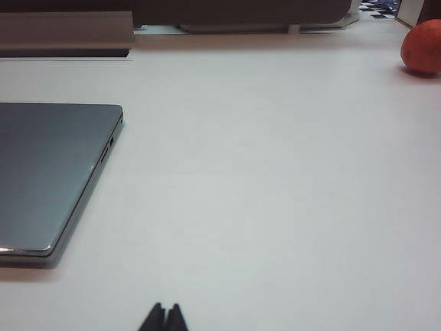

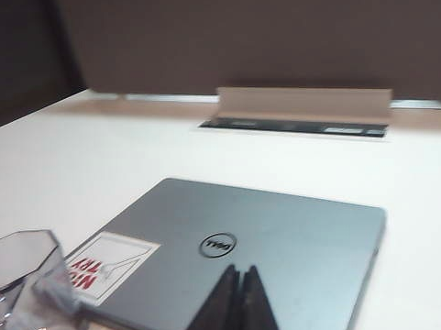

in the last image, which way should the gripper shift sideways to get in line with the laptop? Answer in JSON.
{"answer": "right"}
